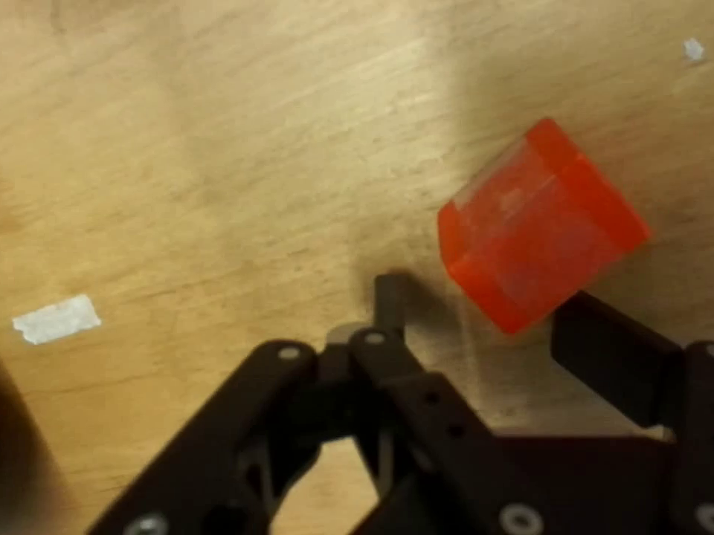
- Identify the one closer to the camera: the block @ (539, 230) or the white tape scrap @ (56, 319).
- the block
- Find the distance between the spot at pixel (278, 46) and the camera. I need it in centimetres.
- 15.3 centimetres
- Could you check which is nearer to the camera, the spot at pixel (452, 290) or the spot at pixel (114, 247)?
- the spot at pixel (452, 290)
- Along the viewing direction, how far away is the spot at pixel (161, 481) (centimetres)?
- 8.3 centimetres
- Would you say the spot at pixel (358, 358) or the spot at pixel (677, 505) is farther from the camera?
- the spot at pixel (358, 358)
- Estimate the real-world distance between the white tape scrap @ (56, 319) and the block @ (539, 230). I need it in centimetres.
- 18.8 centimetres
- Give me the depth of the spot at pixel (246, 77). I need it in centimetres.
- 15.9 centimetres
